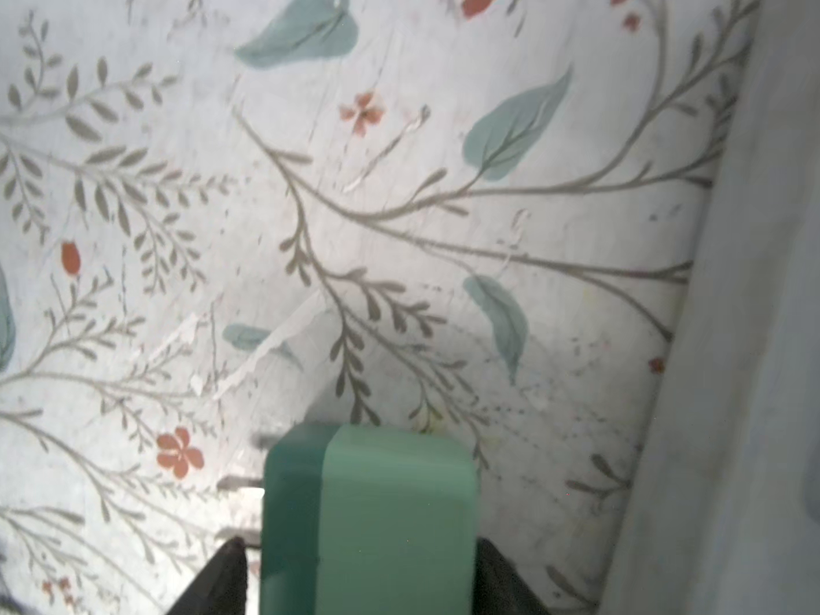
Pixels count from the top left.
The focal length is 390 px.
If the gripper swept sideways toward the white power strip at pixel 815,361, which of its sides, right or left, would the gripper reach last, as seen from the camera? Right.
If someone looked at this image through the back of the sheet, on which side of the green plug at pixel 396,529 would they see the white power strip at pixel 815,361, left or right? Left.
